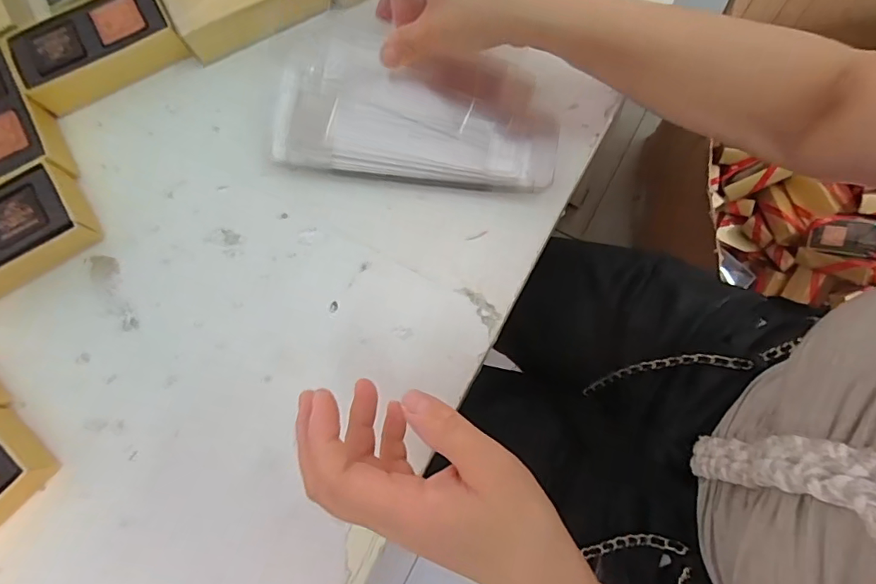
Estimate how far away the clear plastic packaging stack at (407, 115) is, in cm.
37.5
